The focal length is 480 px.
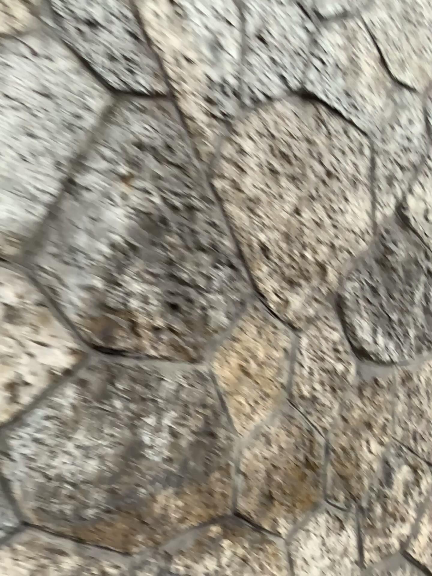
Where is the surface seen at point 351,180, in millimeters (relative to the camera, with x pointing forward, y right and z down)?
(1402, 396, -296)

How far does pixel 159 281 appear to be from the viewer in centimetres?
111

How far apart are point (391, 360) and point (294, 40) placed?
0.96 m

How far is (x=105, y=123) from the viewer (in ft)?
3.49

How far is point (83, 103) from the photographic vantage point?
104 cm

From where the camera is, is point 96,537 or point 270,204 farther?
point 270,204

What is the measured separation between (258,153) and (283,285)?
35 cm

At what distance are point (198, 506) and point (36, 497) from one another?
0.38 metres

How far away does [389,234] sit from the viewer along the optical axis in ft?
4.81

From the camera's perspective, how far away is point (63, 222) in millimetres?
1020

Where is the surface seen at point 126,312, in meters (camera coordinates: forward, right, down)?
(1.08, -0.20, 0.07)

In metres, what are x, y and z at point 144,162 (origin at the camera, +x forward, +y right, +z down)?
(1.10, -0.16, -0.27)

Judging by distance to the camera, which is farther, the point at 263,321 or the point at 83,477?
the point at 263,321

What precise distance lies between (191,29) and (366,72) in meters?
0.58

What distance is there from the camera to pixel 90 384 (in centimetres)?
103

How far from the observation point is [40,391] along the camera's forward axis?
3.23 ft

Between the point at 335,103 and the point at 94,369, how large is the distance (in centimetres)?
98

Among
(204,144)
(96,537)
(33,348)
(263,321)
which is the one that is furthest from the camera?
(263,321)

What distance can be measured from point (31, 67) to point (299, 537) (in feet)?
4.28

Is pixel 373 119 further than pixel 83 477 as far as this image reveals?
Yes

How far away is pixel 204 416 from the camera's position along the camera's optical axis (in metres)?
1.16

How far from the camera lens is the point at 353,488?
54.1 inches

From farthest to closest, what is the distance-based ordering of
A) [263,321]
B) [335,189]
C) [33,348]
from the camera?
1. [335,189]
2. [263,321]
3. [33,348]
